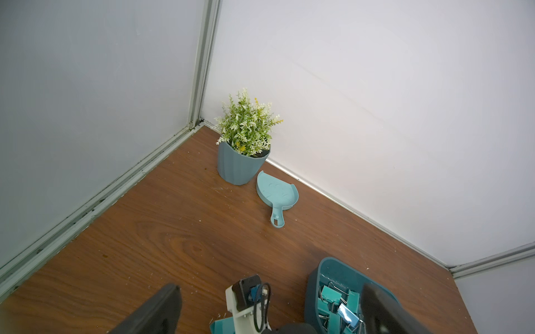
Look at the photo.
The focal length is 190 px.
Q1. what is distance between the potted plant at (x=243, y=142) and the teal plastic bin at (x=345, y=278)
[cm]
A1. 41.0 cm.

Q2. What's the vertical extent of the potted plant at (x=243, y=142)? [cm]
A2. 20.8 cm.

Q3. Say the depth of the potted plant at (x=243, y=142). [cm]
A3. 43.5 cm.

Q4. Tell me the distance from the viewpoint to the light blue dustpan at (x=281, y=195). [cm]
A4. 57.5 cm.

